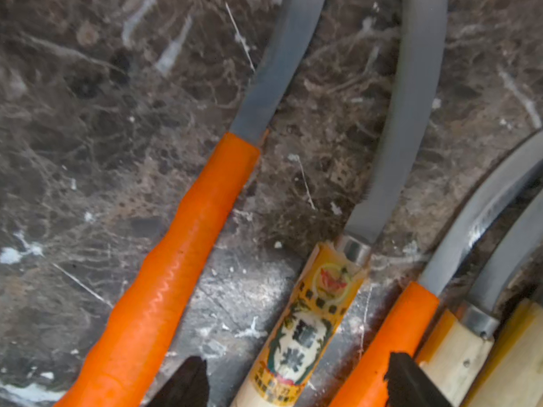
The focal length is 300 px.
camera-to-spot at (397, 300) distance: 131 millimetres.
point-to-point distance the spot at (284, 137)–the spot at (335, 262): 51 millimetres.
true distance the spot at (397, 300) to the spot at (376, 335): 18 millimetres.
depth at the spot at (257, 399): 128 millimetres.
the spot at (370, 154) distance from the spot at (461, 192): 43 millimetres.
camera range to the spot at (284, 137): 124 millimetres.
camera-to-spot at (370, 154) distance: 122 millimetres.
